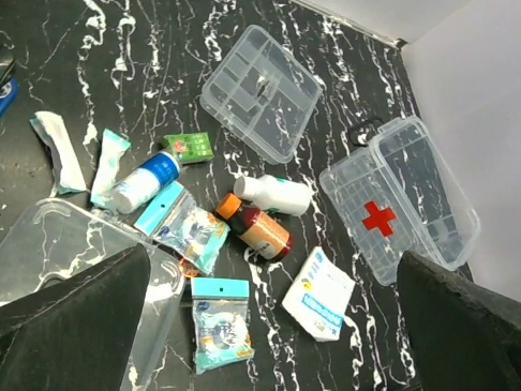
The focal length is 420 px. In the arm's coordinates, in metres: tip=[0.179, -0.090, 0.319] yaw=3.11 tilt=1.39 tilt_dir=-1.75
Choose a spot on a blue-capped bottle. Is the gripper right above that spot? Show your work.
Blue-capped bottle: at (160, 170)
Going straight down, the gripper lands at: (57, 344)
Gap right in the picture ~ 0.055 m
Gap up in the picture ~ 0.182 m
Picture right, in the arm's axes = (cos(yaw), sin(yaw)) = (cos(3.11), sin(3.11)) = (-1.000, 0.032)
Picture up, in the arm's axes = (-sin(yaw), cos(yaw)) = (-0.032, -1.000)
Move = gap right * picture right + gap up * picture up = 0.055 * (-1.000, 0.032) + 0.182 * (-0.032, -1.000) = (-0.061, -0.180) m
New position = tip + move = (0.179, -0.090) + (-0.061, -0.180) = (0.118, -0.270) m
Distance to move = sqrt((-0.061)**2 + (-0.180)**2) = 0.190 m
Lined up (within 0.02 m)? 0.190 >= 0.02, so no
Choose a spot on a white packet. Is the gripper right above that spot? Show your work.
White packet: at (48, 125)
Going straight down, the gripper lands at: (57, 344)
Gap right in the picture ~ -0.056 m
Gap up in the picture ~ 0.203 m
Picture right, in the arm's axes = (cos(yaw), sin(yaw)) = (cos(3.11), sin(3.11)) = (-1.000, 0.032)
Picture up, in the arm's axes = (-sin(yaw), cos(yaw)) = (-0.032, -1.000)
Move = gap right * picture right + gap up * picture up = -0.056 * (-1.000, 0.032) + 0.203 * (-0.032, -1.000) = (0.050, -0.205) m
New position = tip + move = (0.179, -0.090) + (0.050, -0.205) = (0.229, -0.295) m
Distance to move = sqrt(0.050**2 + (-0.205)**2) = 0.211 m
Lined up (within 0.02 m)? 0.211 >= 0.02, so no
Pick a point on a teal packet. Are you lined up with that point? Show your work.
Teal packet: at (220, 299)
Going straight down, the gripper lands at: (57, 344)
Gap right in the picture ~ 0.151 m
Gap up in the picture ~ 0.062 m
Picture right, in the arm's axes = (cos(yaw), sin(yaw)) = (cos(3.11), sin(3.11)) = (-1.000, 0.032)
Picture up, in the arm's axes = (-sin(yaw), cos(yaw)) = (-0.032, -1.000)
Move = gap right * picture right + gap up * picture up = 0.151 * (-1.000, 0.032) + 0.062 * (-0.032, -1.000) = (-0.153, -0.057) m
New position = tip + move = (0.179, -0.090) + (-0.153, -0.057) = (0.026, -0.147) m
Distance to move = sqrt((-0.153)**2 + (-0.057)**2) = 0.163 m
Lined up (within 0.02 m)? 0.163 >= 0.02, so no
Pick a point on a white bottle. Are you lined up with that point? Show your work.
White bottle: at (274, 195)
Going straight down, the gripper lands at: (57, 344)
Gap right in the picture ~ 0.204 m
Gap up in the picture ~ 0.197 m
Picture right, in the arm's axes = (cos(yaw), sin(yaw)) = (cos(3.11), sin(3.11)) = (-1.000, 0.032)
Picture up, in the arm's axes = (-sin(yaw), cos(yaw)) = (-0.032, -1.000)
Move = gap right * picture right + gap up * picture up = 0.204 * (-1.000, 0.032) + 0.197 * (-0.032, -1.000) = (-0.210, -0.190) m
New position = tip + move = (0.179, -0.090) + (-0.210, -0.190) = (-0.031, -0.280) m
Distance to move = sqrt((-0.210)**2 + (-0.190)**2) = 0.283 m
Lined up (within 0.02 m)? 0.283 >= 0.02, so no
